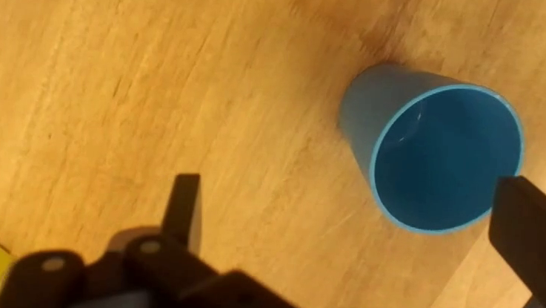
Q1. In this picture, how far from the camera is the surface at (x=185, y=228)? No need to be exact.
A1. 0.13m

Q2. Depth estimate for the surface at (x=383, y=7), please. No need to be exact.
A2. 0.31m

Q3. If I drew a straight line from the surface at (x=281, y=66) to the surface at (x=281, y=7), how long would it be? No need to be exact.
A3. 0.03m

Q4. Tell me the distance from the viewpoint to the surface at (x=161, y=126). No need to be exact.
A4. 0.32m

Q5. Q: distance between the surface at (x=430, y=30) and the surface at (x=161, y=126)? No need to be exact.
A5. 0.17m

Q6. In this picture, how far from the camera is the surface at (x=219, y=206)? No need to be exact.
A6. 0.35m

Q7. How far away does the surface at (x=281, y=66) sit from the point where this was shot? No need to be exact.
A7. 0.32m

